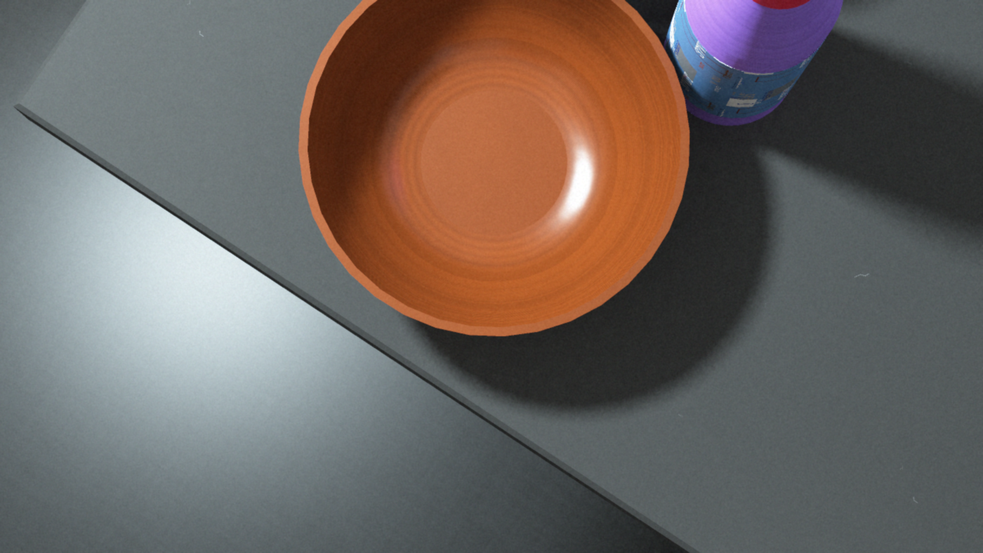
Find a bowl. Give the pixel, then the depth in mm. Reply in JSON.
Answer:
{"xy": [493, 156], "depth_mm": 779}

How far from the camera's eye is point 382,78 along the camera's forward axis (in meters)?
0.769

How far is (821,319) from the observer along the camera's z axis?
0.777 m

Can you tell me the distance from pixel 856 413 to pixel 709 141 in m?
0.109

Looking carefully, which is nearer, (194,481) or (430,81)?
(430,81)

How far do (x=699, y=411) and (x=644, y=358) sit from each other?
2.7cm

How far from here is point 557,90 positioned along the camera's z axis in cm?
78.1

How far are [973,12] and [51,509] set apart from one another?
899 mm

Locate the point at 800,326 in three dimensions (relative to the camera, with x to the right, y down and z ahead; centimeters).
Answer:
(10.9, 1.8, 77.6)

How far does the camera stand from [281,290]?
5.008ft

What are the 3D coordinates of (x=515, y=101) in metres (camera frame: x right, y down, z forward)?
(0.008, -0.062, 0.781)

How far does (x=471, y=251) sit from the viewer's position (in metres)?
0.774

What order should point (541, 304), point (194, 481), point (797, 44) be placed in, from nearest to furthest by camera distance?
point (797, 44)
point (541, 304)
point (194, 481)

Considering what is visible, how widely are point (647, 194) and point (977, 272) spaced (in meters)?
0.124

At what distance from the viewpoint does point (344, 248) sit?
0.736 m

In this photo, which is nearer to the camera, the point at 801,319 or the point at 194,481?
the point at 801,319

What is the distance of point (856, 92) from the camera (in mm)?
786

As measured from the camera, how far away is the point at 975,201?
782mm
